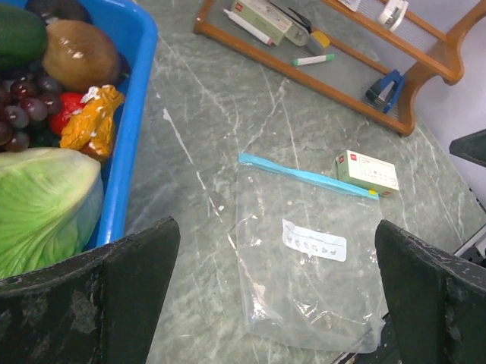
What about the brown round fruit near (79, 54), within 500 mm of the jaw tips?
Yes.
